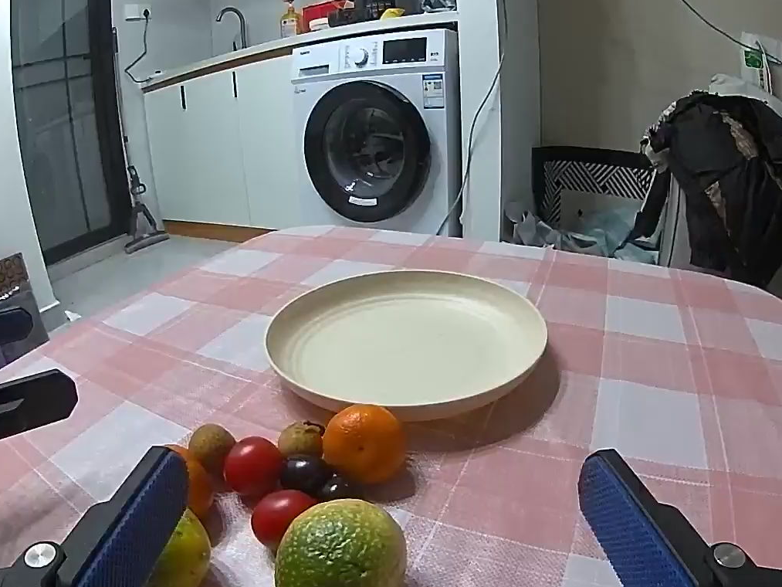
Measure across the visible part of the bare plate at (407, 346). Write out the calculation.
Real span ≈ 20.4 cm
Opposite edges: (264, 340), (545, 350)
Span in the image = √((545 - 264)² + (350 - 340)²) = 281 px
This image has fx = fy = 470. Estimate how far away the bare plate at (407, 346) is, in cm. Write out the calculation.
Distance = focal length × real span / span in the image = 470 × 20.4 / 281 = 34.1 cm
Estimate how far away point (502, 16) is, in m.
1.566
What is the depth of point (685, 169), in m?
0.977
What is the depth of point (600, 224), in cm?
233.1
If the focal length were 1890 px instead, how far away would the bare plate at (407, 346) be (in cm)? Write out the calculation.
Distance = focal length × real span / span in the image = 1890 × 20.4 / 281 = 137.2 cm
